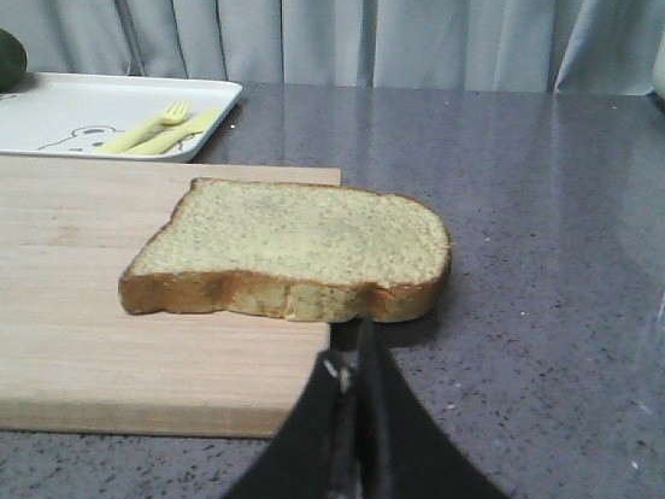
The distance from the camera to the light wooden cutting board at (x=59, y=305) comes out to 26.1cm.
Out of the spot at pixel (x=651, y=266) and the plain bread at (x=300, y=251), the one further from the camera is the spot at pixel (x=651, y=266).
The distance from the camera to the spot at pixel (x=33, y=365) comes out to 22.5cm.
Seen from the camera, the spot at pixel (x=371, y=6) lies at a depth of 70.7cm.
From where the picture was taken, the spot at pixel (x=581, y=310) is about 29.7cm away.
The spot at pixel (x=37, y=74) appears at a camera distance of 67.9cm.
